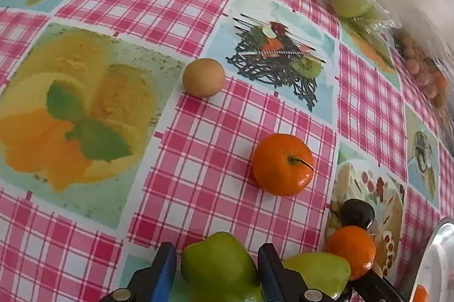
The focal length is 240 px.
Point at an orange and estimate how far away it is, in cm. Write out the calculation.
Position in the image: (282, 161)
Opposite edges: (282, 134), (282, 195)
Span in pixels = 195 - 134 = 61 px
Real span ~ 3.5 cm
Depth = focal length * real span / span in pixels = 240 * 3.5 / 61 = 13.8 cm
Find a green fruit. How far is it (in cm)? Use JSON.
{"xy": [220, 275], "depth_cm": 10.3}
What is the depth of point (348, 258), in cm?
13.3
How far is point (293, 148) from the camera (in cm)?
13.1
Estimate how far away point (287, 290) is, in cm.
7.9
